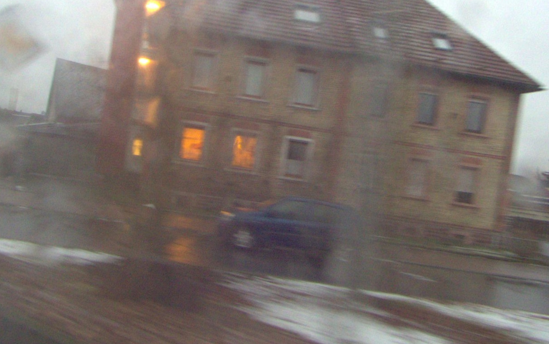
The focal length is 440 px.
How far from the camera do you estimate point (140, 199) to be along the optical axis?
548 cm

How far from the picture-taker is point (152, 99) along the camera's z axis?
264 inches

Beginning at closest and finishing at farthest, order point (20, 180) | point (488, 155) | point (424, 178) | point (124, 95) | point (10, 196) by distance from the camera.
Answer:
point (124, 95)
point (424, 178)
point (10, 196)
point (20, 180)
point (488, 155)

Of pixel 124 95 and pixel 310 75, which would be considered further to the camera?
pixel 310 75

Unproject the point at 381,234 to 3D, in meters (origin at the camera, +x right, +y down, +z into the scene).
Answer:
(1.31, 0.73, 5.51)

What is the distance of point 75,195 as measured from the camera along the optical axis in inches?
225

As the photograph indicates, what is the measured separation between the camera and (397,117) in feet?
20.9

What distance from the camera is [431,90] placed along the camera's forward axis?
623 centimetres

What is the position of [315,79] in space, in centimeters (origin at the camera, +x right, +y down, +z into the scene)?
(59, -129, 645)

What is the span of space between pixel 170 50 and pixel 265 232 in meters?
5.88

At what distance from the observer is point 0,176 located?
18621 mm

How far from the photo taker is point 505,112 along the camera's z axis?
20.1 metres

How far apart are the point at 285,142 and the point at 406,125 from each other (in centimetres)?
1264

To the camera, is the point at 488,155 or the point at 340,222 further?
the point at 488,155

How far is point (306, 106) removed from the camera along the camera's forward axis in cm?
1919

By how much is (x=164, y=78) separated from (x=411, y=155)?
3.47 meters

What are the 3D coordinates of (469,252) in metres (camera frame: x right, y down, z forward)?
(7.00, 2.80, 16.32)

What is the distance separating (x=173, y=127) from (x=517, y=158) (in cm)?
1844

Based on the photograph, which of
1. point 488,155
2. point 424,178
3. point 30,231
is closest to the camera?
point 424,178

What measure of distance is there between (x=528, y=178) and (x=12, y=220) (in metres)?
44.2

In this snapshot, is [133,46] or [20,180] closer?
[133,46]

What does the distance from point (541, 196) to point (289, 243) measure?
108ft

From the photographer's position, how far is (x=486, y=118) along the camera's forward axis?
2011 cm
